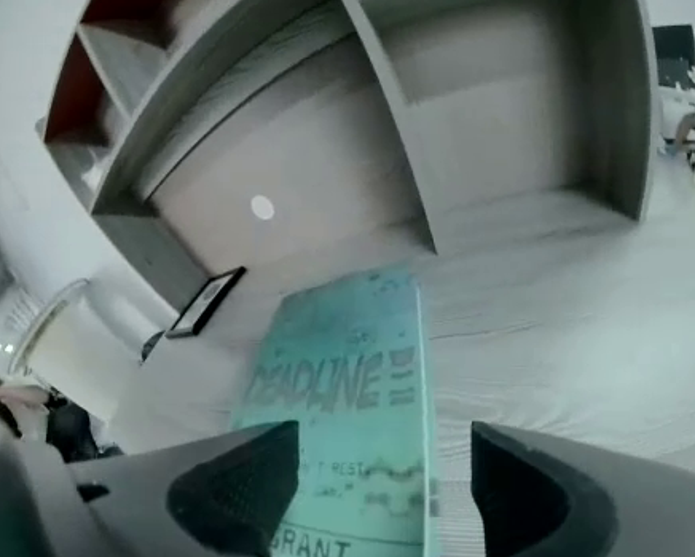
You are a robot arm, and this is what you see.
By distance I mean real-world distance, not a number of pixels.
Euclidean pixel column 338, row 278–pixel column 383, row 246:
9 cm
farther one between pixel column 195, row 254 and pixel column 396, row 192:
Pixel column 195, row 254
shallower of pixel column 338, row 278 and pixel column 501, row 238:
Pixel column 501, row 238
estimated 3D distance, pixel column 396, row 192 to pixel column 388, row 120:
11 cm
